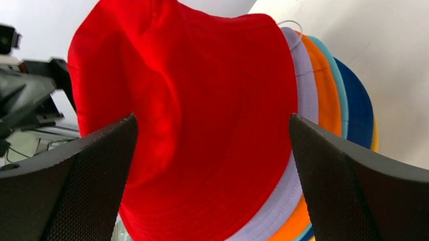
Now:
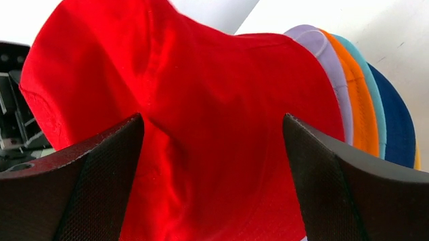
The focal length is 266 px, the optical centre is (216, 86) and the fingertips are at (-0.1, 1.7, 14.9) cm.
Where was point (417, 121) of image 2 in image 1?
[377, 107]
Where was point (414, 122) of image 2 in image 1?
[373, 105]
